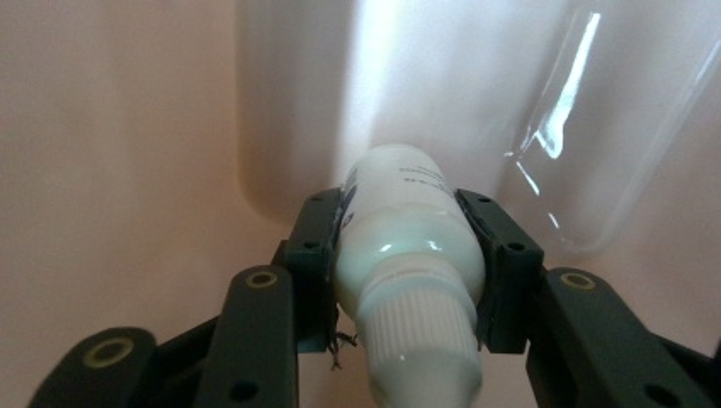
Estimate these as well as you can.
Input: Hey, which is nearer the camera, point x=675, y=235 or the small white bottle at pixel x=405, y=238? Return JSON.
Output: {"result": "small white bottle at pixel x=405, y=238"}
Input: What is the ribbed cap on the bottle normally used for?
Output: It is used to seal the container and prevent its contents from spilling.
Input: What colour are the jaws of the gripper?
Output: Black
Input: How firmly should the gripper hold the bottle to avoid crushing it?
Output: Gently but securely
